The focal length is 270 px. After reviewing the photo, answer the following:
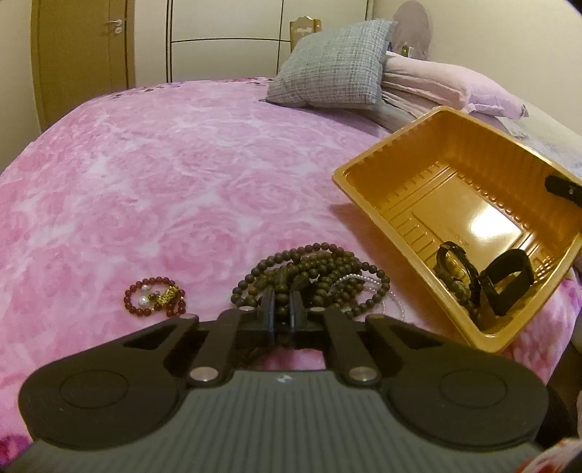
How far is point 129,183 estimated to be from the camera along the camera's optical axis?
33.9cm

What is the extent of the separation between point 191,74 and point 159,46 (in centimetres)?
35.2

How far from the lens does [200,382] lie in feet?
0.18

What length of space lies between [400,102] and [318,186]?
459mm

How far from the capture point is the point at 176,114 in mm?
639

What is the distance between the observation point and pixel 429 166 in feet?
1.08

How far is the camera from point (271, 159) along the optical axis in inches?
17.47

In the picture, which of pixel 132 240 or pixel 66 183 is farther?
pixel 66 183

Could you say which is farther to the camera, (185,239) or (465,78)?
(465,78)

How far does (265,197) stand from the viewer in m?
0.34

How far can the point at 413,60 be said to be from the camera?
0.60m

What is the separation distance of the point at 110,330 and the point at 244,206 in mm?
206

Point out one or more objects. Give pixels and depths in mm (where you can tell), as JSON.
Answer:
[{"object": "grey checked cushion", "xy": [335, 66], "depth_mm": 620}, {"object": "red bead bracelet", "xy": [155, 300]}, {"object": "pink bedspread", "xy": [164, 182], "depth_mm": 351}, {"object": "tray", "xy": [386, 204], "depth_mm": 327}, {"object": "black band", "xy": [509, 287]}, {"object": "dark bead bracelet", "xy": [457, 277]}]

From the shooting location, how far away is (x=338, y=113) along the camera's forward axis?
0.74 m

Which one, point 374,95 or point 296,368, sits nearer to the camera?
point 296,368

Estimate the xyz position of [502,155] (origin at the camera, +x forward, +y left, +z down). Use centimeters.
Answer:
(23.1, -25.4, -8.8)

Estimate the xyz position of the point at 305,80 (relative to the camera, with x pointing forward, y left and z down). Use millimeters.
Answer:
(675, -58, -420)

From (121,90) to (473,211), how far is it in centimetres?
218.9
